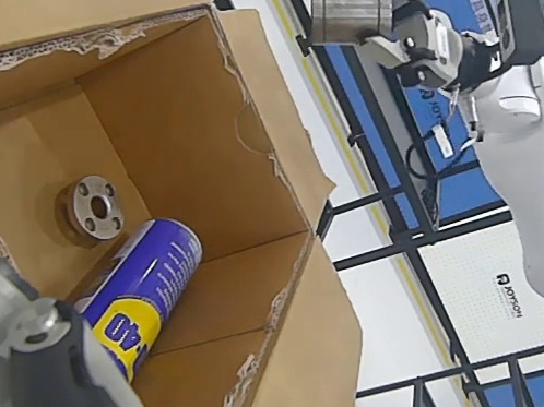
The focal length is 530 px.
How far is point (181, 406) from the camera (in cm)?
31.9
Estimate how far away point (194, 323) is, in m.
0.416
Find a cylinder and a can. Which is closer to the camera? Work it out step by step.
Cylinder: at (346, 14), depth ≈ 45.8 cm
Can: at (148, 274), depth ≈ 40.0 cm
Compare the depths: 40.0 < 45.8
Closer: can
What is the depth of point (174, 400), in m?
0.329
